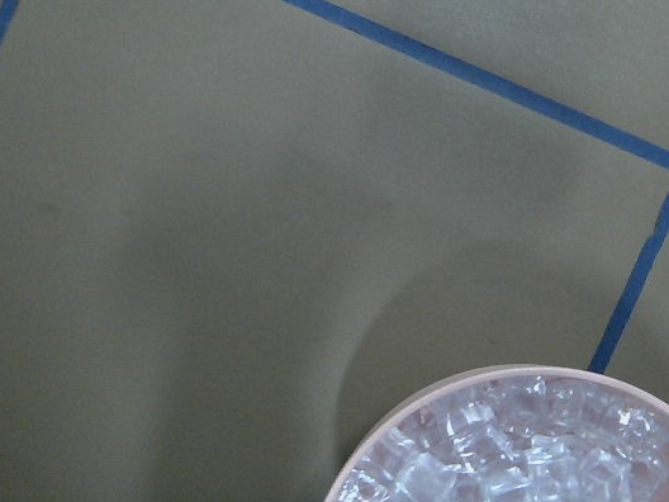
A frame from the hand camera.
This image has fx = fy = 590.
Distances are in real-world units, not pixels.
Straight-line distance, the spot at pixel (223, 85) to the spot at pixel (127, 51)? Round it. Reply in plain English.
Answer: roughly 6 centimetres
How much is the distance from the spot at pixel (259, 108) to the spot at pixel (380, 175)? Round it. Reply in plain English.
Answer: roughly 8 centimetres
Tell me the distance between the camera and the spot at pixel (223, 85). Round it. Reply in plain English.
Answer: Close to 34 centimetres.
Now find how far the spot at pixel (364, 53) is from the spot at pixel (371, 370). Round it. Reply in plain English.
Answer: They're about 19 centimetres apart.
